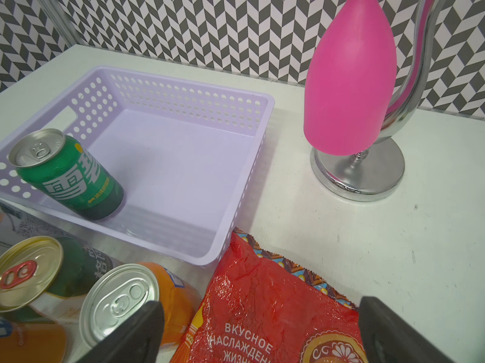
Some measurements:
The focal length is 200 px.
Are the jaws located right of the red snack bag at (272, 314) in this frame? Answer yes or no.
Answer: no
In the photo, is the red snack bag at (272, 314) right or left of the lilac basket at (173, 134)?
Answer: right
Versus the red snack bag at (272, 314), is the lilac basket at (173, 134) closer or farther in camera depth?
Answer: farther
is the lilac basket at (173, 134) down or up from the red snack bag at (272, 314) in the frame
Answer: up
